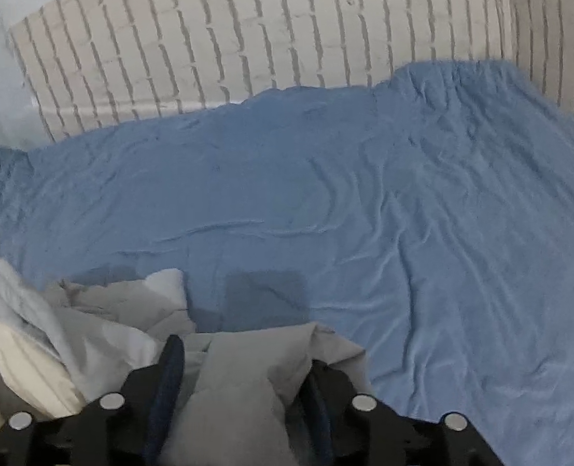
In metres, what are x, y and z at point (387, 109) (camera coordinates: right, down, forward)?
(0.269, -0.322, 0.771)

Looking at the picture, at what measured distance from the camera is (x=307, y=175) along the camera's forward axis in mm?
572

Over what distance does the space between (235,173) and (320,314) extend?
1.158ft

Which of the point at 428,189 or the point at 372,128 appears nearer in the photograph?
the point at 428,189

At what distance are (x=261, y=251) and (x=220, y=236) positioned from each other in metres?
0.07

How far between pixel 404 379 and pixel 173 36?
105.9 centimetres

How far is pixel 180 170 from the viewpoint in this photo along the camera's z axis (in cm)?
65.2

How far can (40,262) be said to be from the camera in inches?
18.98

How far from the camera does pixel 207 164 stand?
65.4cm

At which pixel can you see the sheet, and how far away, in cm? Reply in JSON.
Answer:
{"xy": [418, 239], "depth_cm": 41.8}

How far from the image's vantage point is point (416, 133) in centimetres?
66.8

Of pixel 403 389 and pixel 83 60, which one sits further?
pixel 83 60

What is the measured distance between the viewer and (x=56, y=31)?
74.7cm

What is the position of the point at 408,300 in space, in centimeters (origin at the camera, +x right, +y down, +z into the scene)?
(14.0, 7.4, 34.5)

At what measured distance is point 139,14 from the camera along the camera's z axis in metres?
0.78

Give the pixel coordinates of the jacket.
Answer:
(28, 347)

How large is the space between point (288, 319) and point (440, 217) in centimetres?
27.7

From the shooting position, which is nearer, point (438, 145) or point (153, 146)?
point (438, 145)

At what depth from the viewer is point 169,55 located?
88.2cm
